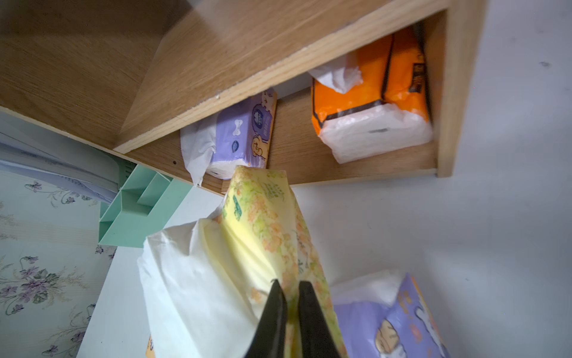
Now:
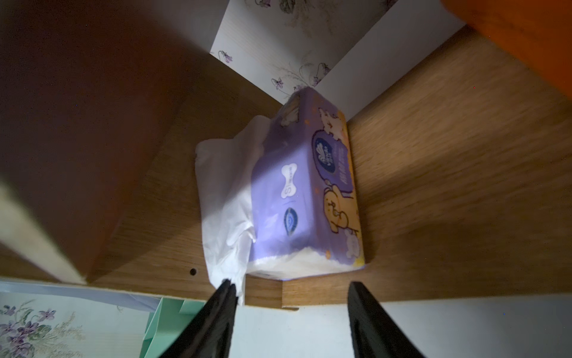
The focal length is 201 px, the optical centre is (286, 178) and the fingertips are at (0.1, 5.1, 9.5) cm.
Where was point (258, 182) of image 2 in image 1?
[220, 124]
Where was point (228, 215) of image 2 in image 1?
[200, 136]
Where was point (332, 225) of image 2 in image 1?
[254, 153]
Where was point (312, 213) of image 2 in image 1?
[245, 145]
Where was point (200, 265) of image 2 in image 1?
[178, 160]
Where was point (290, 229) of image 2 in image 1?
[234, 150]
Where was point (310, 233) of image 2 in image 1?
[243, 153]
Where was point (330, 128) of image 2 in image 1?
[265, 103]
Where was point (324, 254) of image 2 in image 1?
[247, 163]
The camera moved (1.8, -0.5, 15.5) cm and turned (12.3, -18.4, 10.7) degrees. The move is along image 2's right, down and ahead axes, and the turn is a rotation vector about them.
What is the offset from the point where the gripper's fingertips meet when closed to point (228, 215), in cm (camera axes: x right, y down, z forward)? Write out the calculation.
Match in image 1: (200, 136)
Lens distortion: small
Without the rotation = (200, 136) rotated by (-12.3, 18.4, -10.7) degrees = (268, 191)
Disparity in x = 268 - 228 = 40 px
Pixels from centre = 268 - 286 = -18 px
Depth = (focal length · move right - pixels from centre · move ahead) / disparity = (201 · 1.8 - (-18) · 15.5) / 40 = (361.8 - (-279)) / 40 = 640.8 / 40 = 16.0 cm
Right of the camera ≈ -4.6 cm
Down from the camera ≈ 2.7 cm
Offset = (right, down, depth) - fingertips = (-4.6, 2.7, 16.0) - (0.1, 5.1, 9.5) = (-4.7, -2.4, 6.5) cm
Between the fingers? no
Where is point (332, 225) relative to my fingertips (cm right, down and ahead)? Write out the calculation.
Match in image 1: (254, 153)
Lens distortion: small, but non-square pixels can throw off triangulation
Depth ≈ 12.1 cm
Right of the camera ≈ 2.8 cm
Down from the camera ≈ 2.6 cm
Offset = (right, down, depth) - fingertips = (2.8, 2.6, 12.1) - (0.1, 5.1, 9.5) = (2.7, -2.5, 2.6) cm
Between the fingers? no
